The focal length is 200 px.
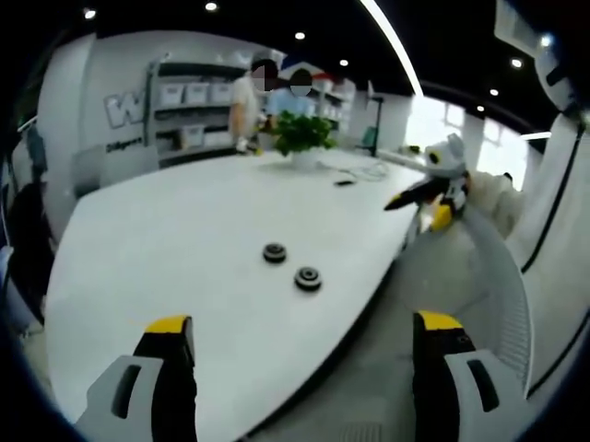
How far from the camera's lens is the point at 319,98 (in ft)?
10.373

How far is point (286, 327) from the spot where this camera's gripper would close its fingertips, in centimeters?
14.3

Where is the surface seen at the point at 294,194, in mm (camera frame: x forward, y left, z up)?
(656, 17, 103)

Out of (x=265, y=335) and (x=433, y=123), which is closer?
(x=265, y=335)

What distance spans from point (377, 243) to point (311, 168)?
0.673 metres

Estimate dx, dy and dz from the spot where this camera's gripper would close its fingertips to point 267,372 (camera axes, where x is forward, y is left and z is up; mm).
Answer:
(59, 40, -109)

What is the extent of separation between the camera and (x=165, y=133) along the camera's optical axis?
1942 millimetres

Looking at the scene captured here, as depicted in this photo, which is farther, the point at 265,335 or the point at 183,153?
the point at 183,153

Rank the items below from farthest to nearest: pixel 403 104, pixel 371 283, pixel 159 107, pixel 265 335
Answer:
pixel 403 104 → pixel 159 107 → pixel 371 283 → pixel 265 335

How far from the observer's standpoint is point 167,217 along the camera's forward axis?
17.62 inches

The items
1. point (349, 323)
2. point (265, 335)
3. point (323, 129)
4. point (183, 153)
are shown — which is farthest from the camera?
point (183, 153)

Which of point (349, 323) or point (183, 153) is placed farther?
point (183, 153)

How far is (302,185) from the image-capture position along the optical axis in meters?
0.760

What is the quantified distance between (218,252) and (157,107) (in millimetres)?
2064

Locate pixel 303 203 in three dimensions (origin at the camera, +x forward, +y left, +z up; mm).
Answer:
(595, -13, 65)

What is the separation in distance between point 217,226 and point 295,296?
26.2 cm

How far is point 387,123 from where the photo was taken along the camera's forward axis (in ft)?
14.192

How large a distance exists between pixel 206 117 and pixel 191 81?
0.624 meters

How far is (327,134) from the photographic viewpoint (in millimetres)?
887

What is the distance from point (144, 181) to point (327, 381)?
104.1cm

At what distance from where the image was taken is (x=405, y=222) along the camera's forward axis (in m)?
0.552

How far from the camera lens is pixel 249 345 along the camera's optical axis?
20.3cm

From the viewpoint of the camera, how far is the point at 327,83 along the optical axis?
3.006 meters

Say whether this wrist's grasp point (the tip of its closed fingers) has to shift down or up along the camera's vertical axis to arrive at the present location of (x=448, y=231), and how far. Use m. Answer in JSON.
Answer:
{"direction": "up", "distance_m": 0.047}

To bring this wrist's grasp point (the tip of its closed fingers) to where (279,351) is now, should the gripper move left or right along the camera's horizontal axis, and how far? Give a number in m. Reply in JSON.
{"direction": "left", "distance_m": 0.028}

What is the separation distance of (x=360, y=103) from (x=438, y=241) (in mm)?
5494

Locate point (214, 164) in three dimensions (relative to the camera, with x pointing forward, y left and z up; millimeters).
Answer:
(1021, 494, 353)
